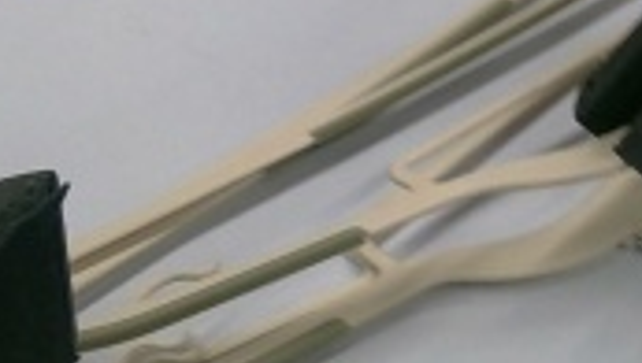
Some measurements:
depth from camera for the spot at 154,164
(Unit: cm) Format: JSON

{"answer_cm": 32.3}

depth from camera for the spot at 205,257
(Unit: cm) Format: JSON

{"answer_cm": 29.0}

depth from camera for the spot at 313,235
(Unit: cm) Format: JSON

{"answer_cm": 29.3}

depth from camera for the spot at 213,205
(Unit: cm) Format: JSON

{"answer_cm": 30.6}

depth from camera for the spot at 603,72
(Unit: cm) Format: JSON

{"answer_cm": 25.2}

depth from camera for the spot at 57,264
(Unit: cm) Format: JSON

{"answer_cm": 9.2}

